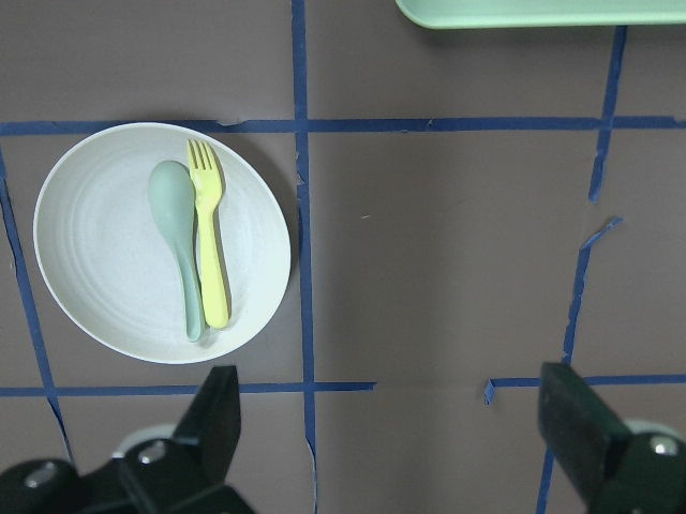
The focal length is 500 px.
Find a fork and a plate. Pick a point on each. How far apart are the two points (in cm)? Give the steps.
Fork: pixel (211, 242), depth: about 40.9 cm
Plate: pixel (101, 251), depth: about 42.0 cm
Gap in the image plane: about 9.6 cm
Depth gap = 42.0 - 40.9 = 1.1 cm
Distance = sqrt(gap in the image plane^2 + depth gap^2) = sqrt(9.6^2 + 1.1^2) = 9.7 cm
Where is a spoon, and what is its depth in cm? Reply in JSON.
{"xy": [179, 242], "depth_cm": 40.9}
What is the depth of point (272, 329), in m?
0.45
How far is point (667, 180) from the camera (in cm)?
41.2
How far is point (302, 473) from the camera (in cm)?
50.2
